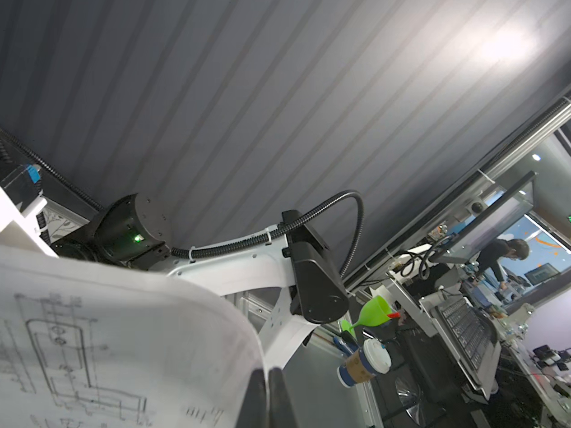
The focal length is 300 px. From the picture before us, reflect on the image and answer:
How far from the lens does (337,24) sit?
21.43 inches

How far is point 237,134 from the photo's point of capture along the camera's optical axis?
634 mm

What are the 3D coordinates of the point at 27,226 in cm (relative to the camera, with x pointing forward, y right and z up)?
(22.9, -20.6, -0.9)

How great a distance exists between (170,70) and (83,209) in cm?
37.4

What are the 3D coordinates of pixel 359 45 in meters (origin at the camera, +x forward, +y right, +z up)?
(0.567, 0.135, 0.289)

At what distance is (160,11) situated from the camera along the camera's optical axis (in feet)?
1.67

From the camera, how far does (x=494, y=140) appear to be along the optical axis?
0.69 metres

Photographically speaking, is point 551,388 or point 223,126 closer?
point 223,126

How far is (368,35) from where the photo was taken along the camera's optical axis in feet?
1.83

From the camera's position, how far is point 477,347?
694mm

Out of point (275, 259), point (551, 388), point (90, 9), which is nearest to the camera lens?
point (275, 259)

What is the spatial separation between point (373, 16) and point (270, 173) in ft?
1.11

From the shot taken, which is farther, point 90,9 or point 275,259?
point 90,9

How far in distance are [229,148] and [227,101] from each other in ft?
0.30

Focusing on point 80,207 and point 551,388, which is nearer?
point 80,207

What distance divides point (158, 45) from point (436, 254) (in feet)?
2.24

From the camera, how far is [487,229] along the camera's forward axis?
2.288ft

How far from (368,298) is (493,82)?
29.08 inches

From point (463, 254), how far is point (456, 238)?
8.8cm

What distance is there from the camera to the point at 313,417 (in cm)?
75.5

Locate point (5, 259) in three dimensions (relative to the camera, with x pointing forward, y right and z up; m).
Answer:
(0.078, -0.076, -0.012)

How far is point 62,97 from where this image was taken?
0.57m

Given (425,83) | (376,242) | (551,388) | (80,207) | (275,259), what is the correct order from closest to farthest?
1. (275,259)
2. (425,83)
3. (80,207)
4. (376,242)
5. (551,388)
